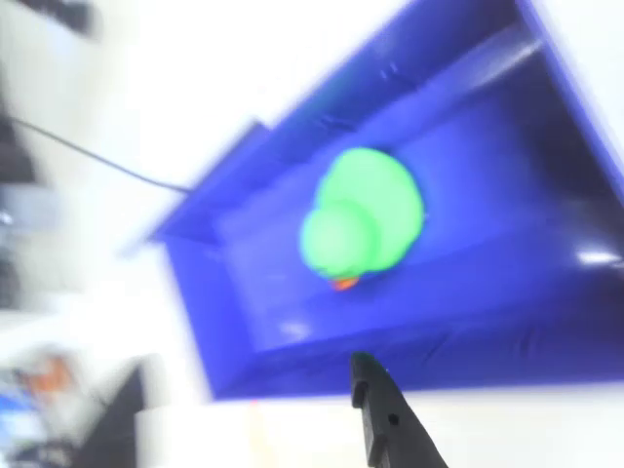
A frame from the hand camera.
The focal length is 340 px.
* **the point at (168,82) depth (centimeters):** 31.2
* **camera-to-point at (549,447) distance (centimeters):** 14.9
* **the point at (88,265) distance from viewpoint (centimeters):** 47.4
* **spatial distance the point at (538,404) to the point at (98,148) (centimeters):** 47.2
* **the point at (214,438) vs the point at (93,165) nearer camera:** point at (214,438)
